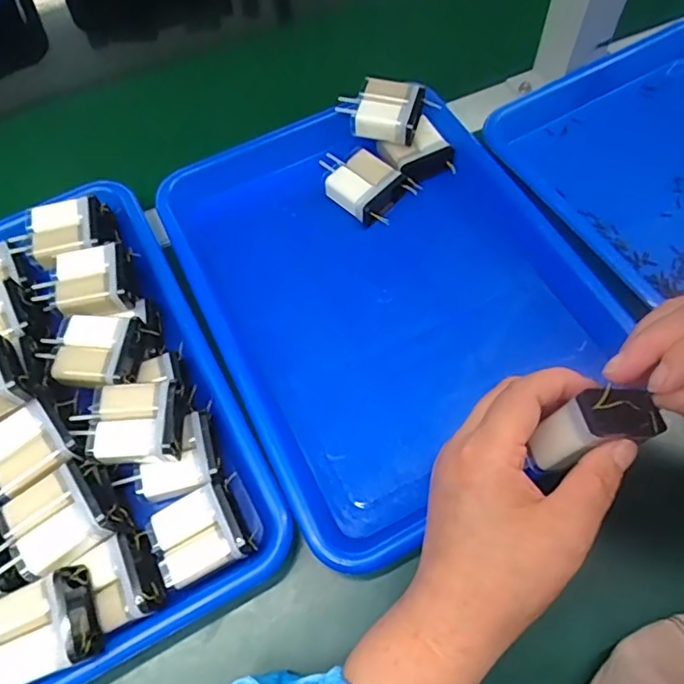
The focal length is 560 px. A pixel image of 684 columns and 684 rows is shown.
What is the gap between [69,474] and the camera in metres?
0.32

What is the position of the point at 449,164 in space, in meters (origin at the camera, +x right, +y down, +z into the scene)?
(0.086, -0.143, 0.451)

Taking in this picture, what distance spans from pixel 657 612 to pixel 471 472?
0.18 meters

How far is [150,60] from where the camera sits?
829 millimetres

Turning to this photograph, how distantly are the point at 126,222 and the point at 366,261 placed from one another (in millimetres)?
190

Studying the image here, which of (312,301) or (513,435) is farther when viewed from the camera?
(312,301)

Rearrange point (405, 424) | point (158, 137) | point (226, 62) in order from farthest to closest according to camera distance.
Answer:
1. point (158, 137)
2. point (226, 62)
3. point (405, 424)

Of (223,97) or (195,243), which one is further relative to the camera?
(223,97)

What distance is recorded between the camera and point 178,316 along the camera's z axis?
393 millimetres

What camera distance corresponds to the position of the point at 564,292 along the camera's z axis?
15.63 inches

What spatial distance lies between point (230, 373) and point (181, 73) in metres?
0.67

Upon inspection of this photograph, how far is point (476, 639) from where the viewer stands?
0.787 feet

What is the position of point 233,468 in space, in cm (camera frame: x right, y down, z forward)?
(-6.8, 7.9, 35.2)

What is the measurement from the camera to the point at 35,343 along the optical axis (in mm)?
369

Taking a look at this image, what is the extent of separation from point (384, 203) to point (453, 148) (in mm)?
73

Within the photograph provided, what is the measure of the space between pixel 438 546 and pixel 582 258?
235 millimetres

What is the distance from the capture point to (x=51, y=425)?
13.15 inches

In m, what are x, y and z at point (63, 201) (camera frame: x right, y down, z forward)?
(-0.204, -0.103, 0.411)

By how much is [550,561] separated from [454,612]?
0.05 meters

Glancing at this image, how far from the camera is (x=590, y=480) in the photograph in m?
0.26

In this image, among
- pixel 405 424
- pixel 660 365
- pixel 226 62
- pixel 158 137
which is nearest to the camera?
pixel 660 365

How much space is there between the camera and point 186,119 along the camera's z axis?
0.93 metres

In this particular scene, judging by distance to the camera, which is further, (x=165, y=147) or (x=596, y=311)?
(x=165, y=147)
